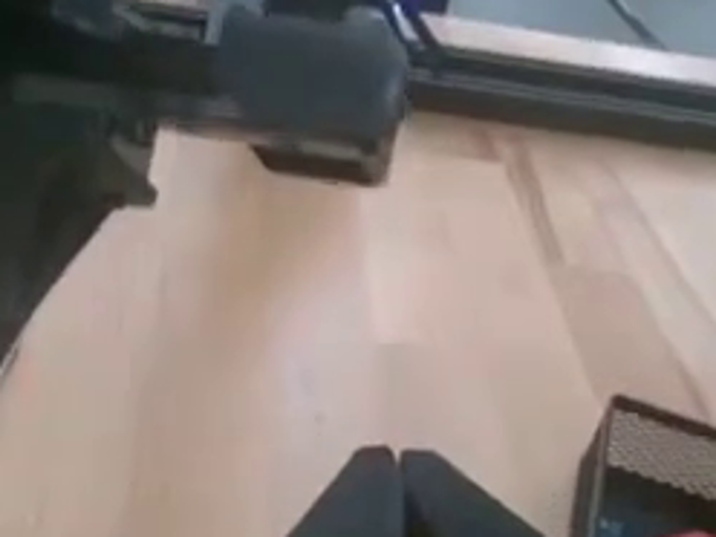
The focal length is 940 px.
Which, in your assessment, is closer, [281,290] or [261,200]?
[281,290]

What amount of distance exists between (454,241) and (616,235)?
0.325 feet

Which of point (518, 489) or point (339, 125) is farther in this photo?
point (518, 489)

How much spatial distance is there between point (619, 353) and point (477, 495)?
0.359m

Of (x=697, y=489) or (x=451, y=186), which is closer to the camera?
(x=697, y=489)

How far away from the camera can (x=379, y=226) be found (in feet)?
1.590

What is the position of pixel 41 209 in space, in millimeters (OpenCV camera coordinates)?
(-61, -11, 179)

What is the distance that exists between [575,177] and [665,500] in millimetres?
272

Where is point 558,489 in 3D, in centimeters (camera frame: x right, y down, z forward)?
(7.5, 8.3, 34.8)

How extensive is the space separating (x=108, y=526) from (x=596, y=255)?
0.307 m

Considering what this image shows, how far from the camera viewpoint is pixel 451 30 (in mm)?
749

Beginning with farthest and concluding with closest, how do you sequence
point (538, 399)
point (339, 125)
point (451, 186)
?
point (451, 186)
point (538, 399)
point (339, 125)

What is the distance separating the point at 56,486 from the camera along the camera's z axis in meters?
0.300

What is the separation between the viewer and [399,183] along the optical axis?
52.9cm

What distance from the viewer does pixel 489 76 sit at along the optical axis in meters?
0.642

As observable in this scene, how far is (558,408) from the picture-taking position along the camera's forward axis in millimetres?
388

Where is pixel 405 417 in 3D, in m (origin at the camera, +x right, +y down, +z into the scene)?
(0.018, 0.058, 0.365)

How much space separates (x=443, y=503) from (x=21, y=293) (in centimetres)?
12.6

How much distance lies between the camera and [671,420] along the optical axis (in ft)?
1.106

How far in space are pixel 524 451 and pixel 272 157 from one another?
0.613 feet

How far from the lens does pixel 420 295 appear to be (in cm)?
43.8

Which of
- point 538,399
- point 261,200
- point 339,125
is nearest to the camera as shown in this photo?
point 339,125

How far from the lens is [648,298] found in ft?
1.559
